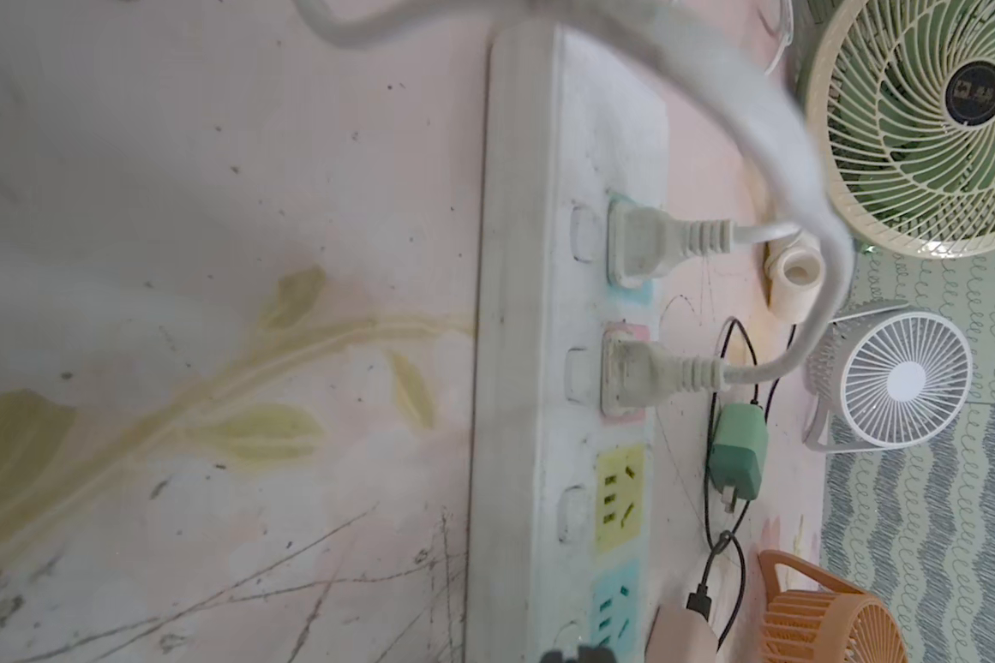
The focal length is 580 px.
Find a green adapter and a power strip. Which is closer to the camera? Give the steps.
Green adapter: pixel (737, 453), depth ≈ 36.0 cm
Power strip: pixel (578, 122), depth ≈ 18.0 cm
Depths: 18.0 < 36.0
Closer to the camera: power strip
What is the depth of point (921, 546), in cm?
72.5
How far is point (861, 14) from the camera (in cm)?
45.6
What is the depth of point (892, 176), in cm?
47.5
